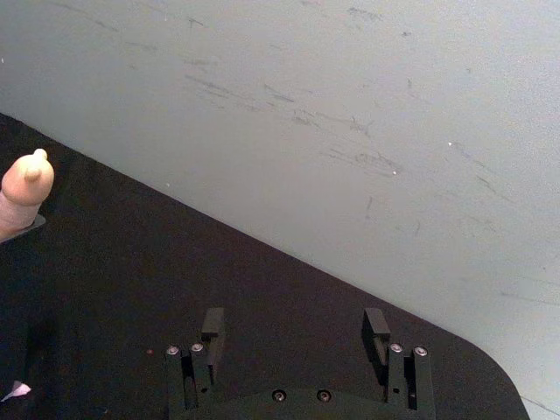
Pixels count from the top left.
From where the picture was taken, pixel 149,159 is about 467 mm away.
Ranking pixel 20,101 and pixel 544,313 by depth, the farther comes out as pixel 20,101.
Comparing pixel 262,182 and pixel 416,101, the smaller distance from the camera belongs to pixel 416,101.
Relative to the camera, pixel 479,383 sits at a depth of 378 mm.
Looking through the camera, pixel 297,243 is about 447 mm away.
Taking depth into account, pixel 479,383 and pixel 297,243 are 256 mm apart.
